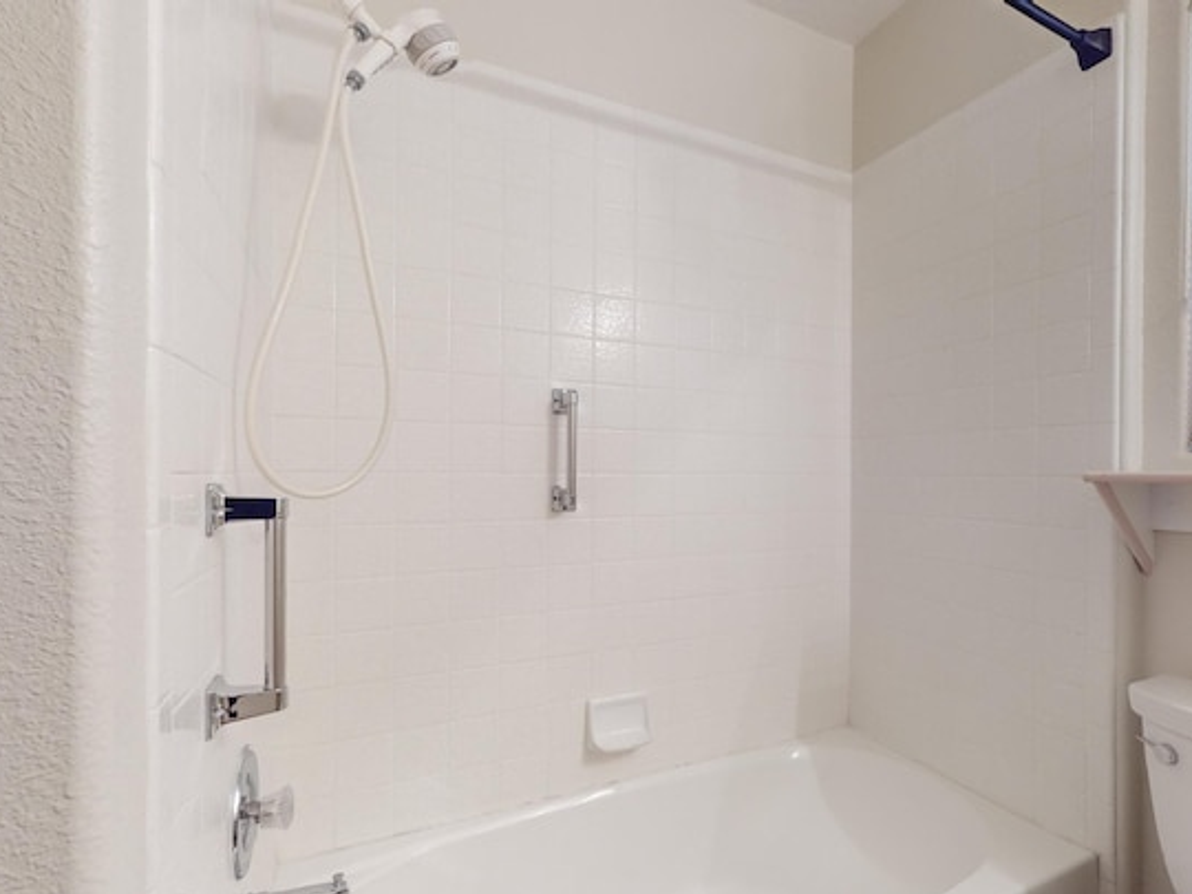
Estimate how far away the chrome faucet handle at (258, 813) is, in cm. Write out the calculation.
Opposite edges: (252, 749), (240, 881)
Real size ≈ 19.1 cm
Size in the image = √((252 - 240)² + (881 - 749)²) = 133 px
Focal length ≈ 630 px
Distance from the camera = focal length · real size / size in the image = 630 · 19.1 / 133 = 90.5 cm
